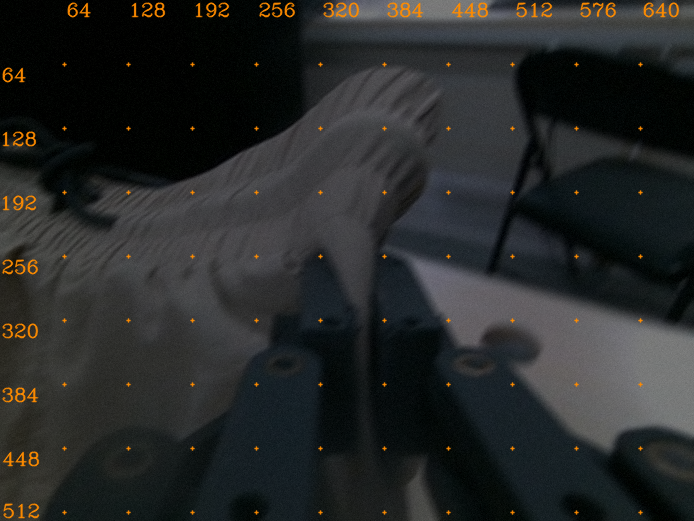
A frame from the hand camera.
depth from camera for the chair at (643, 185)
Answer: 116.7 cm.
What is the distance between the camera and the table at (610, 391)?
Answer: 38.4 cm.
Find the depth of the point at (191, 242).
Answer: 17.3 cm.
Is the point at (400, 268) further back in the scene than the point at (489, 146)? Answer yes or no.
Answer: No.
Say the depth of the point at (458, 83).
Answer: 170.0 cm.
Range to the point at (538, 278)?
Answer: 153.4 cm.
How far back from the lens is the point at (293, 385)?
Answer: 6.6 cm.
